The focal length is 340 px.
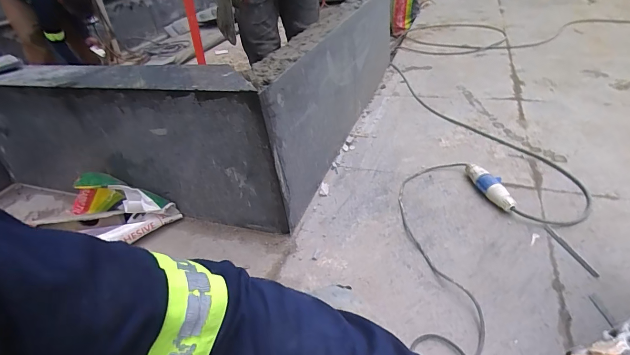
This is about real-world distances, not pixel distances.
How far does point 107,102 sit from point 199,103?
30.7cm

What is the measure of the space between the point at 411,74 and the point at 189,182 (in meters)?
1.340

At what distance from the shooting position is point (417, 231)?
0.884 m

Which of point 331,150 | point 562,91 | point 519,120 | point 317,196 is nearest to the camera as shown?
point 317,196

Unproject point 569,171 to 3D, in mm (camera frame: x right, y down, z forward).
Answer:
(750, -18, 1018)

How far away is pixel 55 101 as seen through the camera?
0.978 m

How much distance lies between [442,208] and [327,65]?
54.4cm

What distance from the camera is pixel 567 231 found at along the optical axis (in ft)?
2.751

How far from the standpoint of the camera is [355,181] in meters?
1.104

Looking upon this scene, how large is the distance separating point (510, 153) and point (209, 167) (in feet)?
3.059

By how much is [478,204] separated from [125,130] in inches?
38.59

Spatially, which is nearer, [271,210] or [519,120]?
[271,210]

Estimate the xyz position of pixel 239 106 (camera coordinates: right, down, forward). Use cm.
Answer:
(-15.9, -15.0, 73.1)

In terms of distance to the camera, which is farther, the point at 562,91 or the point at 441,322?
the point at 562,91

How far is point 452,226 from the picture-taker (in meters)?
0.890

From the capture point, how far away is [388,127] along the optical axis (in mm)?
1330

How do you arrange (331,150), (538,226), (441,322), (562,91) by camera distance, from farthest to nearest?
(562,91), (331,150), (538,226), (441,322)

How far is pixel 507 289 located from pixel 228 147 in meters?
0.685

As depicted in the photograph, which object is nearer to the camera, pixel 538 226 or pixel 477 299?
pixel 477 299

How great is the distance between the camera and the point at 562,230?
2.751 ft

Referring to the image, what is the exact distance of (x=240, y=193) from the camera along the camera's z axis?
2.910ft

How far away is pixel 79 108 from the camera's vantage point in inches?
37.09

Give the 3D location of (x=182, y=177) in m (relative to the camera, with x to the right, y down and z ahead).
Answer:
(-0.364, -0.001, 0.946)
